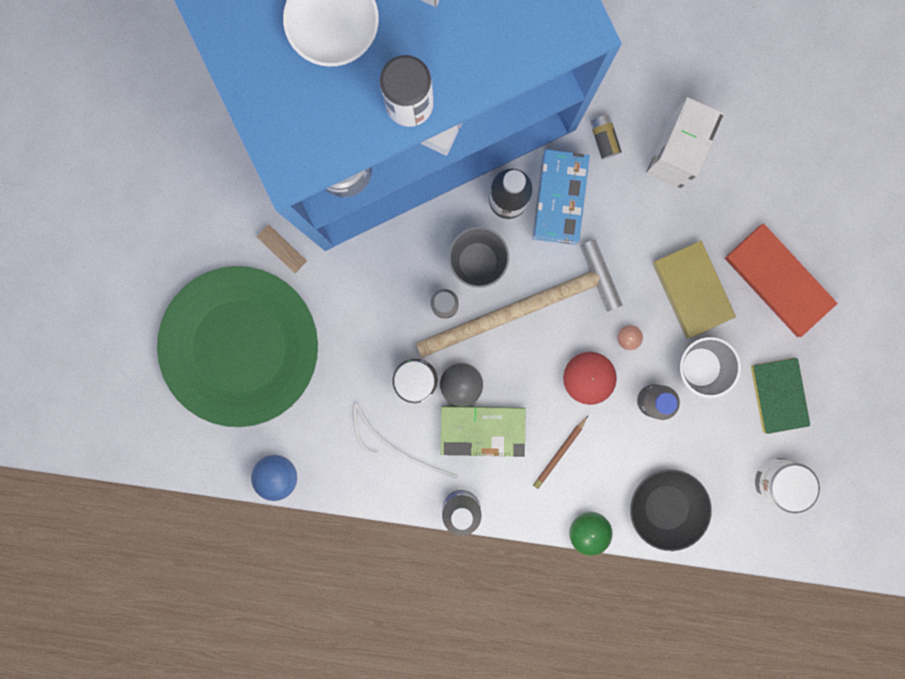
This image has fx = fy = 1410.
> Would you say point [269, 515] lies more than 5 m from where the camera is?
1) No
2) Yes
1
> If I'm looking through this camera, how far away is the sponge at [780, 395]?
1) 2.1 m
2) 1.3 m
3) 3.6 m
1
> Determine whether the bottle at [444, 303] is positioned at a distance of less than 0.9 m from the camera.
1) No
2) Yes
1
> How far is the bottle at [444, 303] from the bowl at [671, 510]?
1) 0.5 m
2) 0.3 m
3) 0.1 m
1
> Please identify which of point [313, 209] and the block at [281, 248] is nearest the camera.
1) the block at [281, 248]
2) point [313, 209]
2
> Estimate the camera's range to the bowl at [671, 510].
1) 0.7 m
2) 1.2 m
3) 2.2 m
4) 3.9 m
3
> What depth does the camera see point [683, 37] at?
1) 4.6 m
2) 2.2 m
2
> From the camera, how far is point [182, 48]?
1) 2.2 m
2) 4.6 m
1
